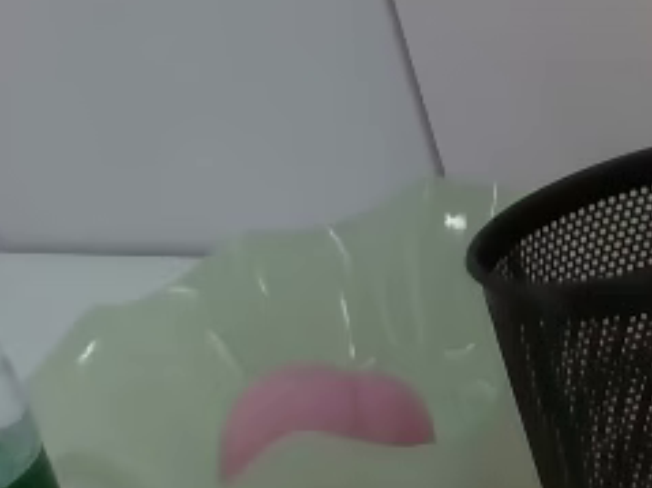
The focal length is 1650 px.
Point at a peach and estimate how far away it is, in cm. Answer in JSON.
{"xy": [323, 418], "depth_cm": 46.8}
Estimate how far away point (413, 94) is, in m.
0.669
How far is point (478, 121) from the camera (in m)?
0.648
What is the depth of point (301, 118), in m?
0.727
